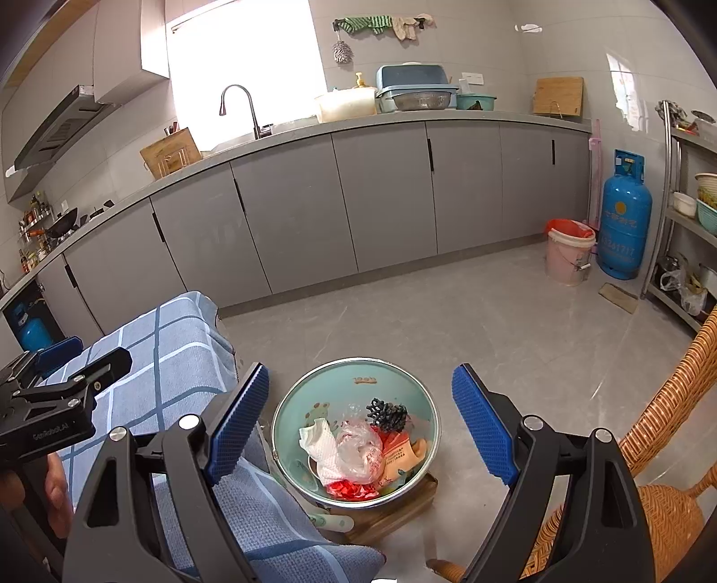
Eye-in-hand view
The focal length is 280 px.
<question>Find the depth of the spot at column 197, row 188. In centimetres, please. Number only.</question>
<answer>94.9</answer>
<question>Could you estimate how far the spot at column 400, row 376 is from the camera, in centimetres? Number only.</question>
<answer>37.4</answer>
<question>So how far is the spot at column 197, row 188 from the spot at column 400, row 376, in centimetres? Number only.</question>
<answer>108.4</answer>
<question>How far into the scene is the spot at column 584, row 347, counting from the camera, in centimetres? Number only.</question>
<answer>74.8</answer>
